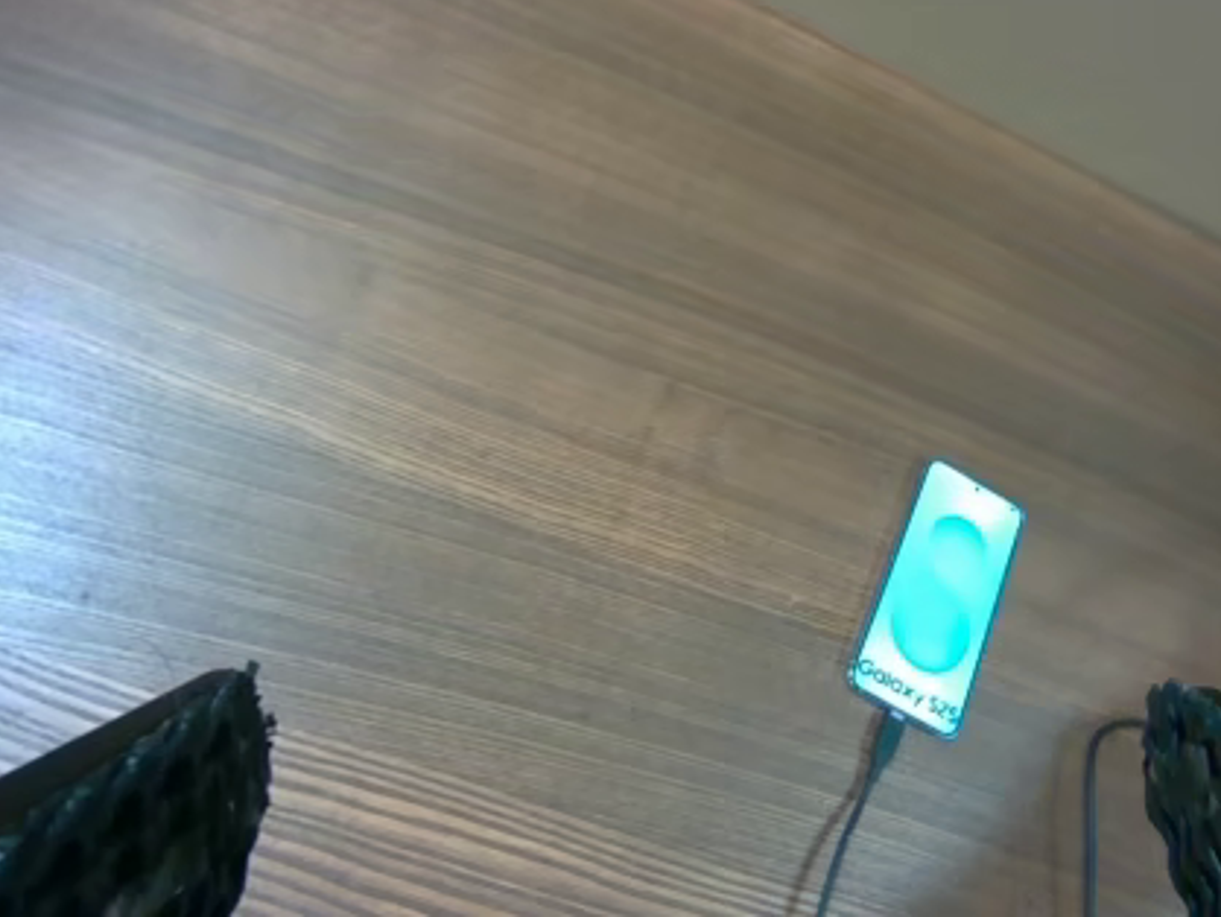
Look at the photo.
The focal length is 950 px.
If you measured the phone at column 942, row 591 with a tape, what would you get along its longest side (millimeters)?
143
